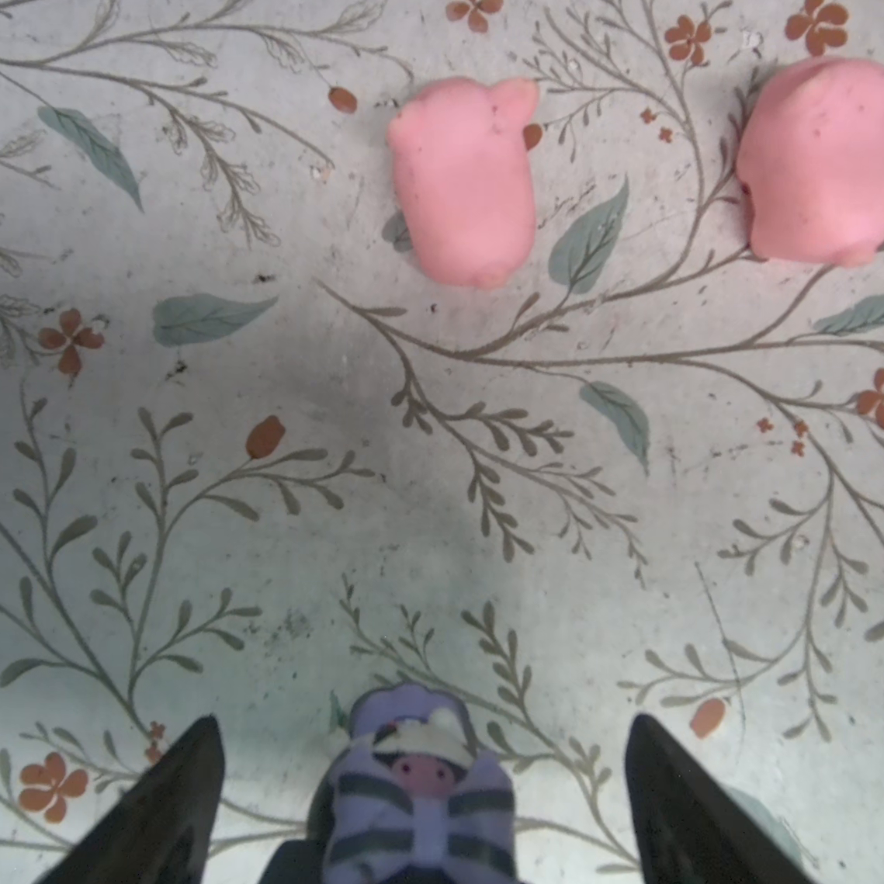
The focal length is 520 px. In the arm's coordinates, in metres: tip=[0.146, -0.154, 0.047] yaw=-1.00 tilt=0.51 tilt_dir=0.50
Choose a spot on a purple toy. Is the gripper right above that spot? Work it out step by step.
Purple toy: at (418, 815)
Spot straight below the gripper: (418, 751)
Offset right in the picture ≈ -0.001 m
Offset up in the picture ≈ -0.003 m
Picture right, in the arm's axes = (cos(yaw), sin(yaw)) = (cos(-1.00), sin(-1.00)) = (0.540, -0.841)
Picture up, in the arm's axes = (-sin(yaw), cos(yaw)) = (0.841, 0.540)
Move = offset right × picture right + offset up × picture up = -0.001 × (0.540, -0.841) + (-0.003) × (0.841, 0.540) = (-0.003, -0.001) m
Target = tip + move = (0.146, -0.154) + (-0.003, -0.001) = (0.143, -0.155) m
Length of the move = √((-0.003)² + (-0.001)²) = 0.003 m
Lined up (within 0.02 m)? 0.003 < 0.02, so yes
